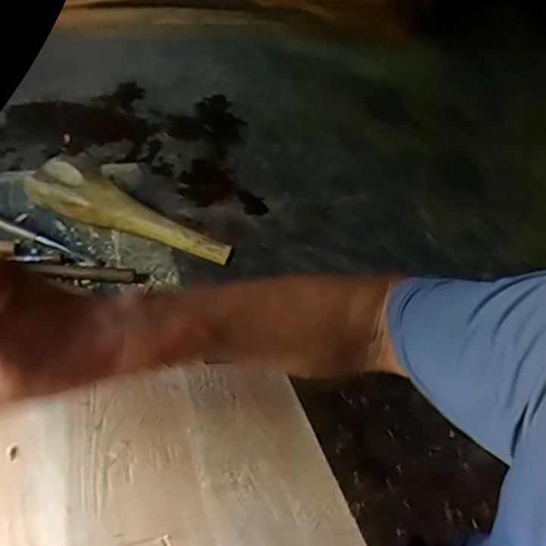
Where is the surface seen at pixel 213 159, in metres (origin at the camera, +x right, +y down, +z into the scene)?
(-0.193, -0.368, 1.616)

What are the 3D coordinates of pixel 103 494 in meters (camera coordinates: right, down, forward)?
(-0.122, 0.160, 0.359)

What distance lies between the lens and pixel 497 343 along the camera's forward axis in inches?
12.06

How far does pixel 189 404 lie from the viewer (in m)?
0.425

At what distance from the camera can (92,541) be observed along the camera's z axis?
0.336 m

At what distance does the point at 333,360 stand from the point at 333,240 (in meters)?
1.048

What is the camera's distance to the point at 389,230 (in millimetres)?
1420

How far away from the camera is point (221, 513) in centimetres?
36.7

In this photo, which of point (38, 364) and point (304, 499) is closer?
point (38, 364)

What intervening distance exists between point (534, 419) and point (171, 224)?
455 millimetres

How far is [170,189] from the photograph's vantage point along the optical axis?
1.440 meters

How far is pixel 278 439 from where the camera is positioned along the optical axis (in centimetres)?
43.2

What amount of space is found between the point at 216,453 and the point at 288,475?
0.063 metres

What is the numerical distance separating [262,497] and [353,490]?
23.92 inches

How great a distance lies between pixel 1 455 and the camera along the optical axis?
36.6cm

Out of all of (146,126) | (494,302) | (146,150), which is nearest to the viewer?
(494,302)

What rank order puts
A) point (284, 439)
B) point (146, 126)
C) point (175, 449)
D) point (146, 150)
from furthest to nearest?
point (146, 126) → point (146, 150) → point (284, 439) → point (175, 449)

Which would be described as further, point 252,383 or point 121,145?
point 121,145

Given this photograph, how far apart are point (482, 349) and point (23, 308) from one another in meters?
0.282

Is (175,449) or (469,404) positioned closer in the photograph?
(469,404)

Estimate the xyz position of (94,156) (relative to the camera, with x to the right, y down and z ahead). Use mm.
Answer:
(-559, -363, 1552)

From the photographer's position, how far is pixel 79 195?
0.629 meters

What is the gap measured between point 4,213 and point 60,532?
44.9 cm
